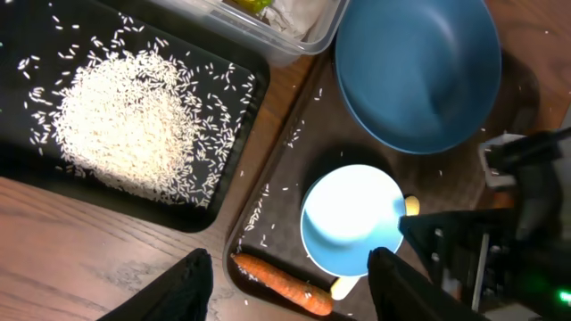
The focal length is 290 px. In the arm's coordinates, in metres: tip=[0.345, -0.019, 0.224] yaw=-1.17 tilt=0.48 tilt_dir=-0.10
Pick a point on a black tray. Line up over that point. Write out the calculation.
Black tray: pixel (30, 37)
Going straight down, the gripper lands at: (235, 182)
Offset right in the image ≈ -0.191 m
Offset up in the image ≈ 0.141 m
Image right, in the arm's axes = (cos(yaw), sin(yaw)) = (cos(-1.17), sin(-1.17)) = (0.390, -0.921)
Image up, in the arm's axes = (-sin(yaw), cos(yaw)) = (0.921, 0.390)
Move = offset right · image right + offset up · image up = -0.191 · (0.390, -0.921) + 0.141 · (0.921, 0.390) = (0.055, 0.231) m
Target = tip + move = (0.345, -0.019) + (0.055, 0.231) = (0.400, 0.212) m
Length of the move = √(0.055² + 0.231²) = 0.237 m
Already lined up (within 0.02 m)? 0.237 ≥ 0.02, so no
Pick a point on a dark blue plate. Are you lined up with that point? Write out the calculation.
Dark blue plate: pixel (419, 52)
Going straight down, the gripper lands at: (235, 182)
Offset right in the image ≈ 0.223 m
Offset up in the image ≈ 0.160 m
Image right, in the arm's axes = (cos(yaw), sin(yaw)) = (cos(-1.17), sin(-1.17)) = (0.390, -0.921)
Image up, in the arm's axes = (-sin(yaw), cos(yaw)) = (0.921, 0.390)
Move = offset right · image right + offset up · image up = 0.223 · (0.390, -0.921) + 0.160 · (0.921, 0.390) = (0.234, -0.143) m
Target = tip + move = (0.345, -0.019) + (0.234, -0.143) = (0.579, -0.162) m
Length of the move = √(0.234² + (-0.143)²) = 0.274 m
Lined up (within 0.02 m)? 0.274 ≥ 0.02, so no
